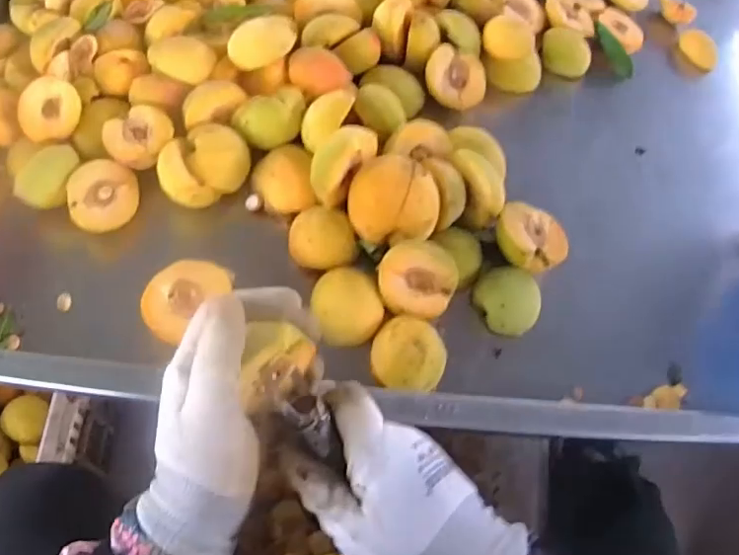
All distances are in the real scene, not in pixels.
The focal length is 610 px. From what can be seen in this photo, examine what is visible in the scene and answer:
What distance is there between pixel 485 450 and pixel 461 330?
265 mm

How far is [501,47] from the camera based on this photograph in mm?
594

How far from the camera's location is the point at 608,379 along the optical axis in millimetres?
484

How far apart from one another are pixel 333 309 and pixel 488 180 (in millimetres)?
164

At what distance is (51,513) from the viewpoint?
0.354 meters

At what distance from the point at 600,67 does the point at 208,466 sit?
24.12 inches

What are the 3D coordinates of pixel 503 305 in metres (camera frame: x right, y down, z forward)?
(0.107, 0.020, 0.476)

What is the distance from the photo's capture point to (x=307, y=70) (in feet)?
1.700

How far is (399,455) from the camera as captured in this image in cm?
30.3

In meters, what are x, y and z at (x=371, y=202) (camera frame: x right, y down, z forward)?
(0.003, -0.055, 0.452)

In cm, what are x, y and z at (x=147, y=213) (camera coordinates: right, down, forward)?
(-18.8, -5.7, 49.5)

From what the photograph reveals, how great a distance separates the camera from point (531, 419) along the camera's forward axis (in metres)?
0.402

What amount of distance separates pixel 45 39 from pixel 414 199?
35.9 centimetres

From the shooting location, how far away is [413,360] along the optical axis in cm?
43.5

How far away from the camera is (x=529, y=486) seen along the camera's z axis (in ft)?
1.864

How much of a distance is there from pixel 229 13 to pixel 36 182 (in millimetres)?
265

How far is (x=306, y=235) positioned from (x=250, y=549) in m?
0.316

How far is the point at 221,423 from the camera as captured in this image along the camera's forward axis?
0.880 ft
